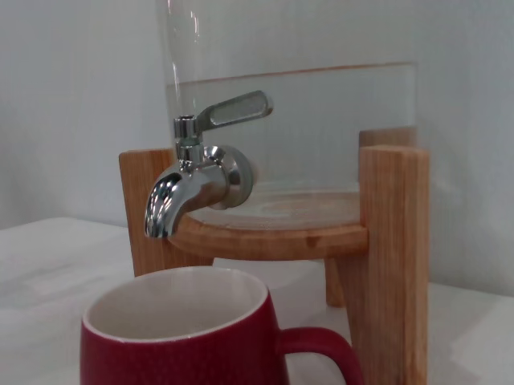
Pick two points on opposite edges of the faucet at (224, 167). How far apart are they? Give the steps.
Physical size ≈ 4.1 cm
Endpoints: (176, 156), (253, 175)
Size in pixels = sqrt((253 - 176)^2 + (175 - 156)^2) = 79 px
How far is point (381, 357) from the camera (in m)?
0.251
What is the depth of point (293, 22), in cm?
23.9
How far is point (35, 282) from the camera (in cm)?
49.4
